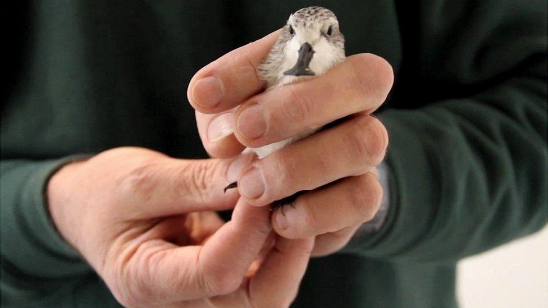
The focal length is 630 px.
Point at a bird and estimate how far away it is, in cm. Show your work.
Position in the image: (300, 63)
Opposite edges: (271, 208), (318, 6)
Size in pixels = √((318 - 271)² + (208 - 6)²) = 207 px
Actual size ≈ 8.6 cm
Distance = focal length × actual size / size in pixels = 630 × 8.6 / 207 = 26.2 cm
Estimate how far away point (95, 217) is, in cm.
34.1
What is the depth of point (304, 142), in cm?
28.6
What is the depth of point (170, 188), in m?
0.331
